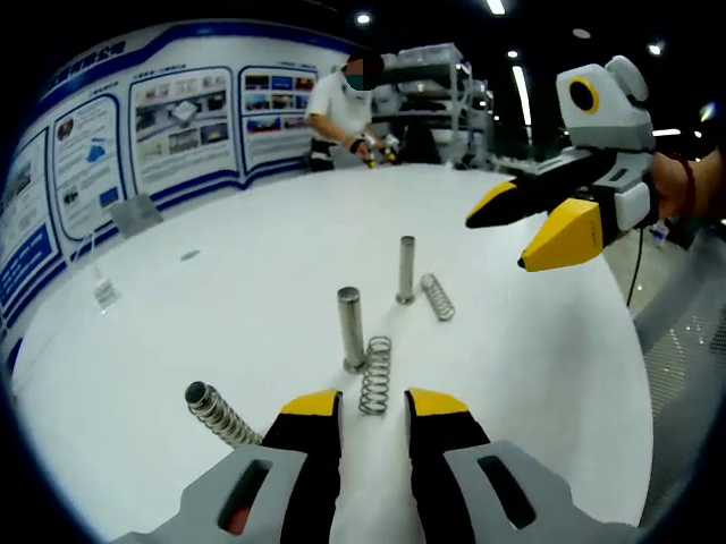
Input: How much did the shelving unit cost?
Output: Can't tell from the photo.
Input: what is distance of the sprung pin at (217, 410) to the camera
Use a full sentence.
Output: In camera coordinates, the sprung pin at (217, 410) has a depth of 7.0 centimeters.
Input: Is the surface at (542, 398) more than 6.6 centimeters from where the picture was taken?
Output: yes
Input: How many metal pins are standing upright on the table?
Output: Two pins.
Input: depth check: the surface at (320, 249) vs the surface at (566, 226), which is farther
Use a full sentence.
Output: Ranking the surface at (320, 249) and the surface at (566, 226) by depth, the farther comes out as the surface at (320, 249).
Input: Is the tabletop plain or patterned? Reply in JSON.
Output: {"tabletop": "plain"}
Input: Is the surface at (529, 354) more in the foreground than the surface at (421, 265)?
Output: yes
